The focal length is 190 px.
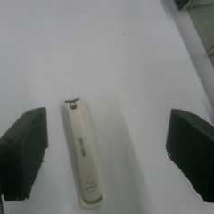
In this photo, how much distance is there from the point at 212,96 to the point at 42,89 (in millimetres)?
133

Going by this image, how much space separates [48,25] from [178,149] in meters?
0.136

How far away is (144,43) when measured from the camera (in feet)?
0.541

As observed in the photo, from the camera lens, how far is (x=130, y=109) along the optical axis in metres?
0.147

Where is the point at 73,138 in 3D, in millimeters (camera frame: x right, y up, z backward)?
(-22, -21, -125)

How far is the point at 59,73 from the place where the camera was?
0.147 meters

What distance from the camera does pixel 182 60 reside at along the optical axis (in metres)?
0.166

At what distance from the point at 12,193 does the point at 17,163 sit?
0.039ft

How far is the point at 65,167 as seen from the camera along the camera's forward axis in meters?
0.130

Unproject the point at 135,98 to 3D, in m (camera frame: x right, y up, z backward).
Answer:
(0.022, 0.006, -0.150)

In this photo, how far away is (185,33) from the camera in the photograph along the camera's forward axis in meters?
0.173

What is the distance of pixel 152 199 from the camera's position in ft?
0.436

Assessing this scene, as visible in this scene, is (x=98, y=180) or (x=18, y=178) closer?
(x=18, y=178)

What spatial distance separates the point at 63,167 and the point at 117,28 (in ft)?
0.392

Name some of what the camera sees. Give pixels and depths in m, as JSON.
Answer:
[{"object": "white nail clipper", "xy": [82, 154], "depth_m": 0.124}]

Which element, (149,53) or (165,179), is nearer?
(165,179)

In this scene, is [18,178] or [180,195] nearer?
[18,178]

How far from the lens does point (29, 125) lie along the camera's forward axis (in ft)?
0.252
